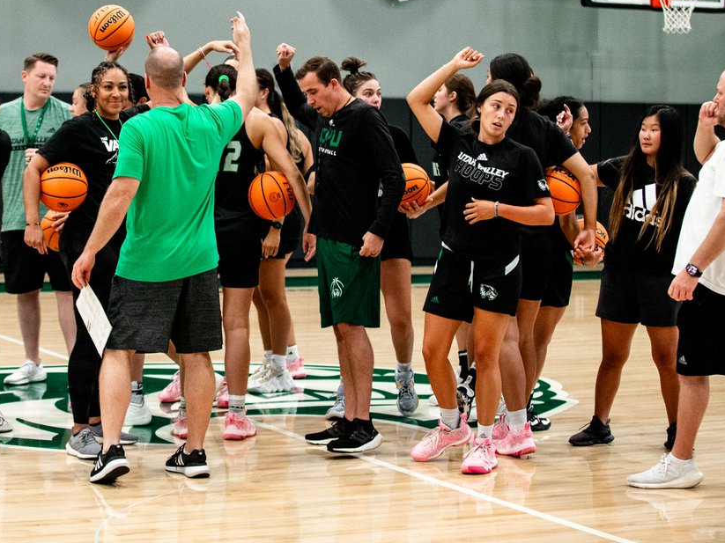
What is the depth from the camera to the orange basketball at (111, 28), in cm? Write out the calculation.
Opposite edges: (110, 4), (110, 52)
Actual span parallel to the image plane ≈ 26.9 cm
Span in pixels = 52 - 4 = 48 px
Focal length ≈ 1140 px
Depth = focal length * actual span / span in pixels = 1140 * 26.9 / 48 = 638.9 cm
